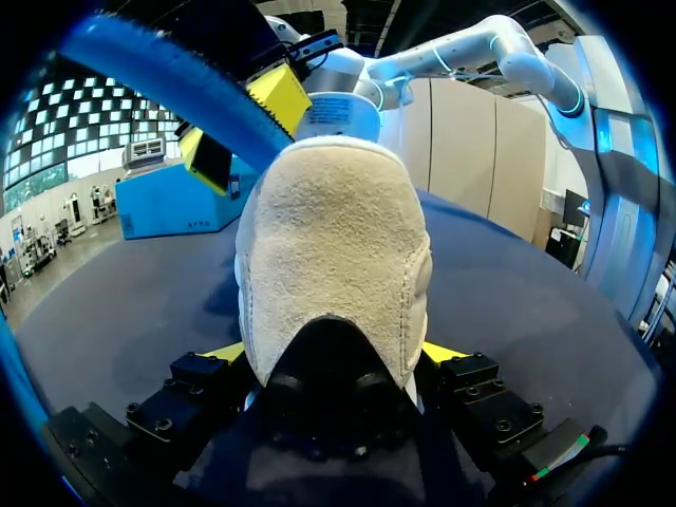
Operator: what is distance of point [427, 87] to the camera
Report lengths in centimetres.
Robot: 161 cm
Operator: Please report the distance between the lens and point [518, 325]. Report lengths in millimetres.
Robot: 145 mm
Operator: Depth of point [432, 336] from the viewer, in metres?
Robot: 0.15 m
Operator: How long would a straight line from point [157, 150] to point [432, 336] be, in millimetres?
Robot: 3509 mm
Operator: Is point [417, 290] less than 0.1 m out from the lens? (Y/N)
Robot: Y
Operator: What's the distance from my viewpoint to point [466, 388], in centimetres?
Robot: 6 cm
